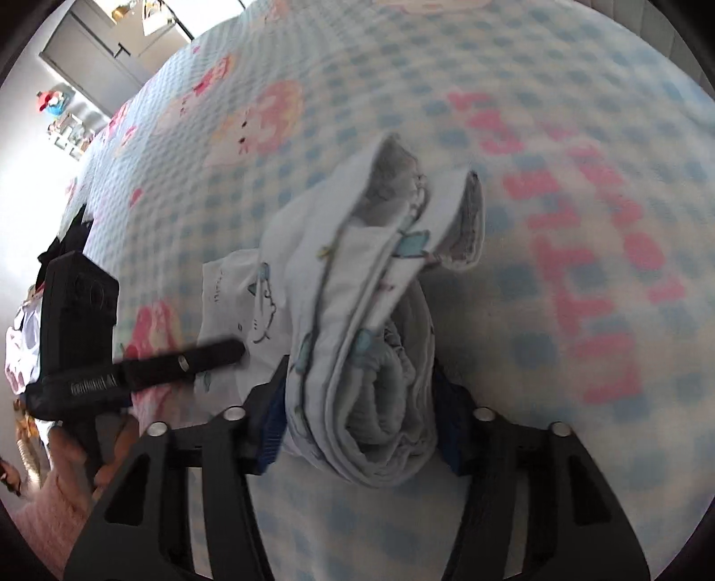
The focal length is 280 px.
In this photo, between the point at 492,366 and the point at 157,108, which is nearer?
the point at 492,366

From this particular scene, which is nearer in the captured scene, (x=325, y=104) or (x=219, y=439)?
(x=219, y=439)

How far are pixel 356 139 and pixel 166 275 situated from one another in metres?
0.22

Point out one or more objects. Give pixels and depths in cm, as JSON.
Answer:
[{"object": "bed cover", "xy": [402, 90], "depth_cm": 16.2}, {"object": "garment", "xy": [358, 340], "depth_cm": 7.4}]

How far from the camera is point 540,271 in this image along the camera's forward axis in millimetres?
94

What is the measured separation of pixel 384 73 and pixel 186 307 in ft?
0.86

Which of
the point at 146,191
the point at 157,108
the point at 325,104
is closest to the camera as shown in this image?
the point at 325,104

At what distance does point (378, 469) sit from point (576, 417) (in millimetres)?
81

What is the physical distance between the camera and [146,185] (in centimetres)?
31.7

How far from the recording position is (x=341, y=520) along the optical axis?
0.10 metres

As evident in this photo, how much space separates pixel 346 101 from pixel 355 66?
0.06m

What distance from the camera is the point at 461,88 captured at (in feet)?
0.45

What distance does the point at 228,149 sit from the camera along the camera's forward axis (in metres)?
0.26

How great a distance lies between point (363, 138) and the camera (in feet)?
0.55

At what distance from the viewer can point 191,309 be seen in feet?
0.67

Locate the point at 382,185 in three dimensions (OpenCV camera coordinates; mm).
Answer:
(9, -36, 88)

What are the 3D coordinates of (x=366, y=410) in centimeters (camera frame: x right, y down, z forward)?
(0.3, 3.7, 8.1)

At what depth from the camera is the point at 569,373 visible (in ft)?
0.27
